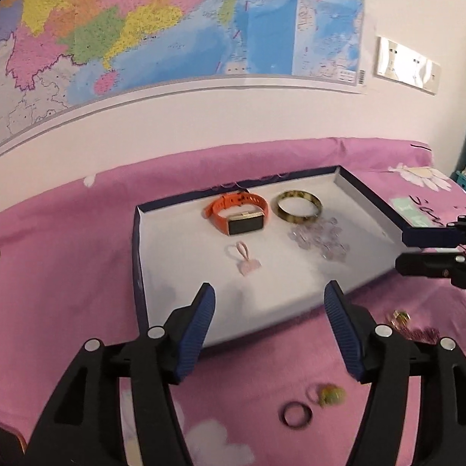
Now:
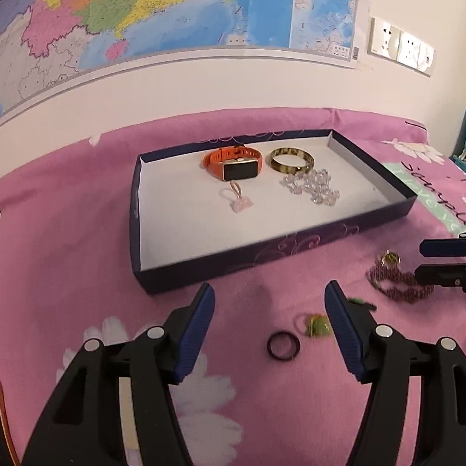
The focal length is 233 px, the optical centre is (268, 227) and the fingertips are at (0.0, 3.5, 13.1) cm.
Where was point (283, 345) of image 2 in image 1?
[297, 414]
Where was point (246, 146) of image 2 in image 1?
[250, 192]
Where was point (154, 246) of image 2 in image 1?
[160, 312]
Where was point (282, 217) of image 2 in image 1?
[292, 279]
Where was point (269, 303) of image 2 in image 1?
[282, 375]
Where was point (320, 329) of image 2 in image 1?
[331, 398]
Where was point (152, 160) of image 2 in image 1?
[151, 209]
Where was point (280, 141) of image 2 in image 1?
[285, 182]
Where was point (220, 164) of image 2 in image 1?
[224, 218]
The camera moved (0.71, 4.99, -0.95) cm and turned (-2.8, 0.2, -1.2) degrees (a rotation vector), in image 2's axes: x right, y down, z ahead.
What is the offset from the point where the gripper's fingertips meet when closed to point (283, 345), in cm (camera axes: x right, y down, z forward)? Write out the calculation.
In image 1: (297, 414)
Lens distortion: too large to triangulate
Estimated depth: about 14.4 cm
Right of the camera: about 1.0 cm
Down from the camera: about 8.0 cm
From the fingertips = (right, down, depth) - fingertips = (1.0, 8.0, 14.4) - (0.0, 3.5, 13.1) = (1.0, 4.5, 1.3) cm
If I closed now, would that point be between the fingertips? no
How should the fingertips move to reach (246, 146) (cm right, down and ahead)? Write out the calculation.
In image 1: (250, 192)
Lens distortion: too large to triangulate
Estimated depth: about 30.9 cm
Right of the camera: about -3.1 cm
Down from the camera: about -11.2 cm
From the fingertips = (right, down, depth) - fingertips = (-3.1, -11.2, 30.9) - (0.0, 3.5, 13.1) = (-3.1, -14.7, 17.8) cm
If I closed now, would that point be between the fingertips? no
